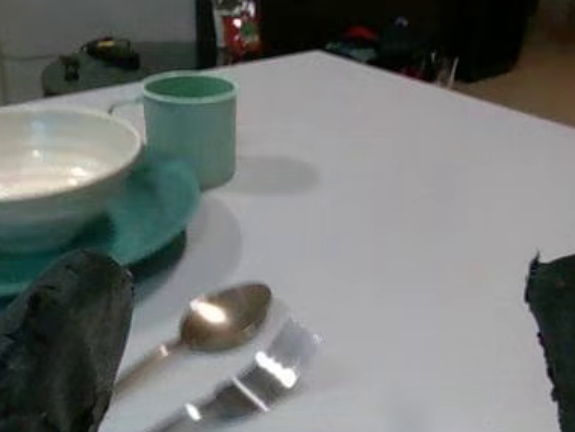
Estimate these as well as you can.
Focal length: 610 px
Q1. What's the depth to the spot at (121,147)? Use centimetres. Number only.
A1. 44.1

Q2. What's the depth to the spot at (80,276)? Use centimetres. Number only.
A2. 8.5

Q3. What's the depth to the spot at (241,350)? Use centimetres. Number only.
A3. 34.6

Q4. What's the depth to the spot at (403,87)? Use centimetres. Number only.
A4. 82.5

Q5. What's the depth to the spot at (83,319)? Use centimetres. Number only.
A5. 8.0

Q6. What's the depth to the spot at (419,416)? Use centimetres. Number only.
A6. 31.1

